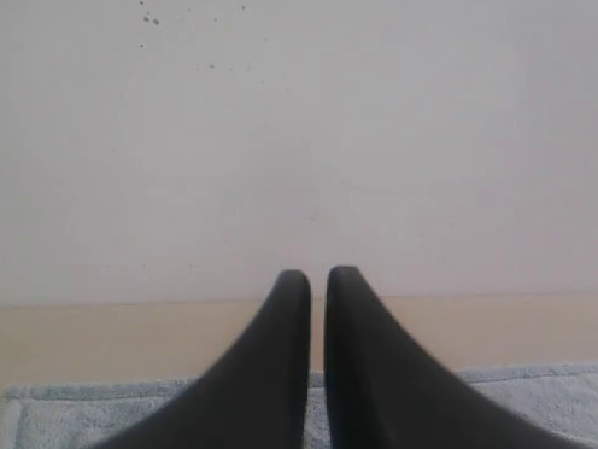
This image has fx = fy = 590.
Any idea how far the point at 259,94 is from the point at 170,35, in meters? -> I'd say 0.107 meters.
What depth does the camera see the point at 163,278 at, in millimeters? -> Around 683 millimeters.
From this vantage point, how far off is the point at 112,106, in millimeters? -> It's roughly 587 millimeters from the lens.
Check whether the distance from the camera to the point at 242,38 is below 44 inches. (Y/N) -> Y
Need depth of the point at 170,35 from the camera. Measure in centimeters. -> Looks like 57.2 centimeters.
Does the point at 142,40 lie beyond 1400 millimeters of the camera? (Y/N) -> N
